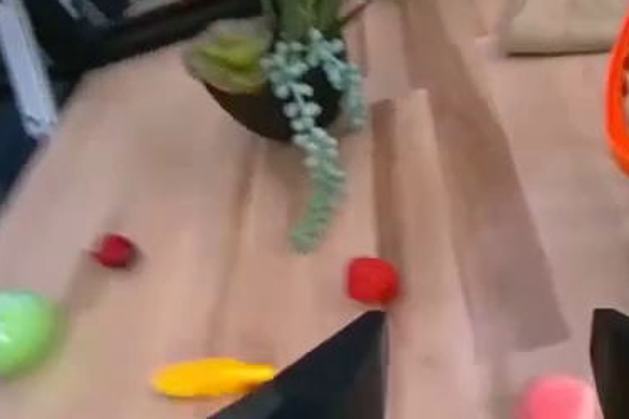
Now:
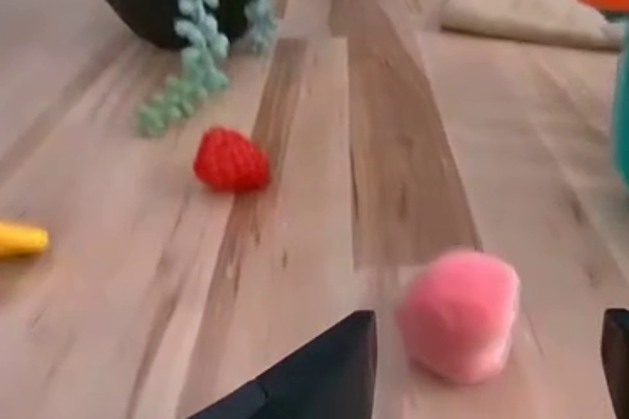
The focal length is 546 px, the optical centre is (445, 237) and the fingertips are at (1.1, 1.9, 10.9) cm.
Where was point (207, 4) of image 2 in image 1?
[312, 116]
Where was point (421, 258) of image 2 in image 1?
[524, 347]
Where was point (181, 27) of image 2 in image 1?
[298, 140]
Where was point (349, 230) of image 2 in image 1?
[467, 326]
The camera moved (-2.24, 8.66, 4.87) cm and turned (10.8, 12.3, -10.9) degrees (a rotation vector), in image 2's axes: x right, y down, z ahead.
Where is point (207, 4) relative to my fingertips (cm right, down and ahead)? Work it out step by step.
Same point in image 1: (312, 116)
Lens distortion: small
Without the rotation = (312, 116) rotated by (-10.8, -12.3, 10.9) degrees = (203, 180)
Shift in y = 180 - 4 = 176 px
Pixels from centre = 180 - 237 = -57 px
Depth = (focal length * move down - pixels from centre * move ahead) / shift = (546 * 8.66 - (-57) * 4.87) / 176 = (4728.36 - (-277.59)) / 176 = 5005.95 / 176 = 28.4 cm
Right of the camera ≈ -12.6 cm
Down from the camera ≈ -12.3 cm
Offset = (right, down, depth) - fingertips = (-12.6, -12.3, 28.4) - (1.1, 1.9, 10.9) = (-13.7, -14.2, 17.5) cm
Between the fingers? no
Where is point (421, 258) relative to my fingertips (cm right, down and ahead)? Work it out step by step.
Same point in image 1: (524, 347)
Lens distortion: small
Without the rotation = (524, 347) rotated by (-10.8, -12.3, 10.9) degrees = (374, 461)
Shift in y = 461 - 258 = 203 px
Pixels from centre = 461 - 237 = 224 px
Depth = (focal length * move down - pixels from centre * move ahead) / shift = (546 * 8.66 - 224 * 4.87) / 203 = (4728.36 - 1090.88) / 203 = 3637.48 / 203 = 17.9 cm
Right of the camera = (x - centre x) * depth / focal length = (421 - 445) * 17.9 / 546 = -0.8 cm
Down from the camera = (y - centre y) * depth / focal length = (258 - 237) * 17.9 / 546 = 0.7 cm
Offset = (right, down, depth) - fingertips = (-0.8, 0.7, 17.9) - (1.1, 1.9, 10.9) = (-1.9, -1.2, 7.0) cm
Between the fingers? no
